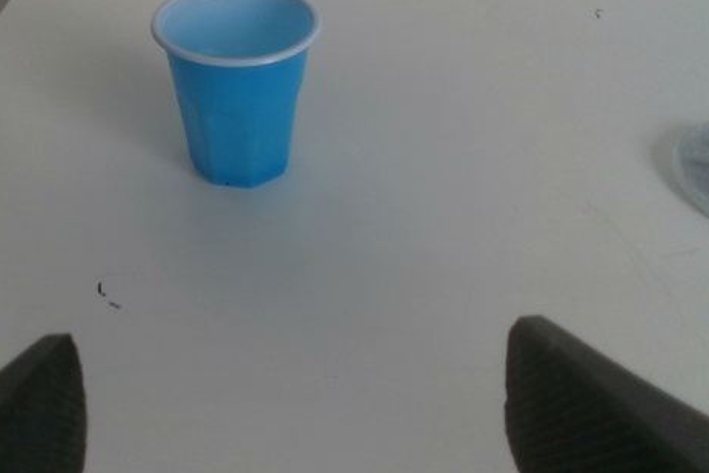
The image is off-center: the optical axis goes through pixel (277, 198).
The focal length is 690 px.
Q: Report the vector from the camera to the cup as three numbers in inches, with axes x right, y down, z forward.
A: (-0.7, -1.9, 11.6)
